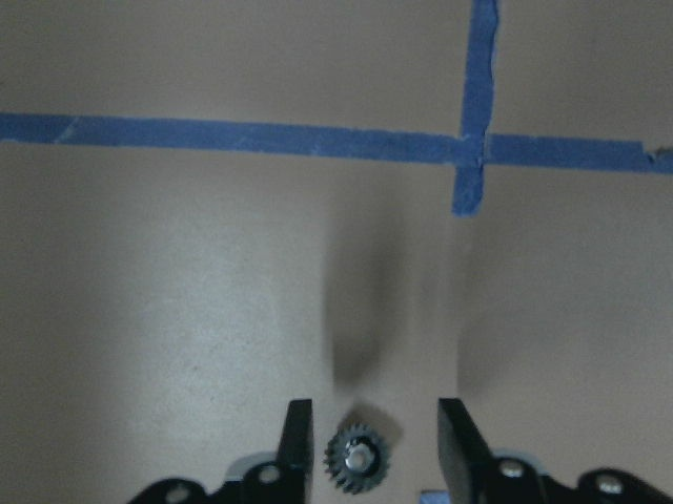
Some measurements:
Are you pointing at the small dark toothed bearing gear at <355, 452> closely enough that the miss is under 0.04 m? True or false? True.
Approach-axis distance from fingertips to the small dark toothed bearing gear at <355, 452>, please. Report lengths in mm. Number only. 17
